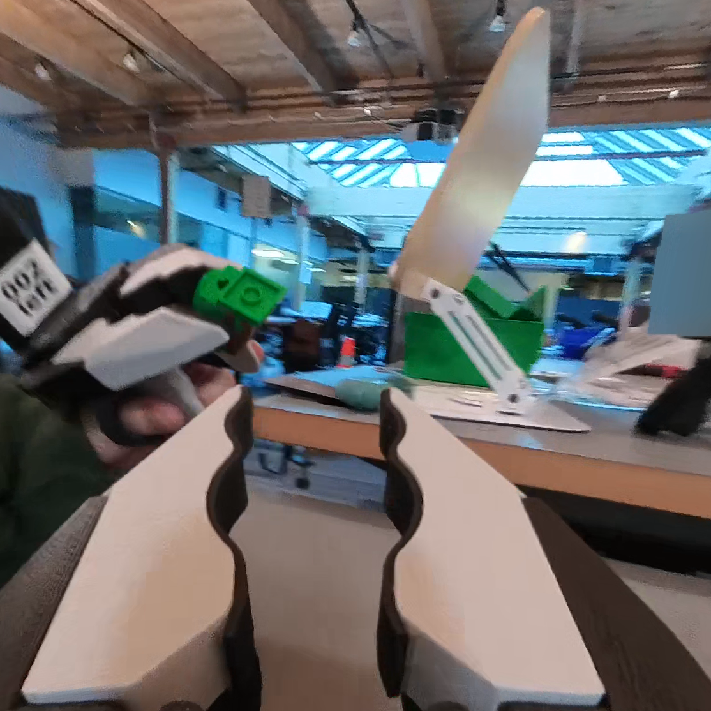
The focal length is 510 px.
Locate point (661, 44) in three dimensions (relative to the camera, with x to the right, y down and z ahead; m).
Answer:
(2.730, -2.712, 5.471)

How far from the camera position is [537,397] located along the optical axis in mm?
558

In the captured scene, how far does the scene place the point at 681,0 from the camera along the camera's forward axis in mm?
4829

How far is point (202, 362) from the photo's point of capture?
0.834 ft

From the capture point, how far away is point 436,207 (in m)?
0.471

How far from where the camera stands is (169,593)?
6.9 centimetres

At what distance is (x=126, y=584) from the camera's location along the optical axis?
7.0 cm

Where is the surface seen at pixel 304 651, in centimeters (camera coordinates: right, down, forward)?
(-2.8, 15.5, 24.3)

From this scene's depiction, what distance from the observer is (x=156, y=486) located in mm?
91

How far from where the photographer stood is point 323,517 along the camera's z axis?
16.59 inches

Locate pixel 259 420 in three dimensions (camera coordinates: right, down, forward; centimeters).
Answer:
(-9.5, 6.8, 48.3)

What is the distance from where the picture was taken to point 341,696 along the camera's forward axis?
21.4cm

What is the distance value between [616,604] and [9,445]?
0.330 metres
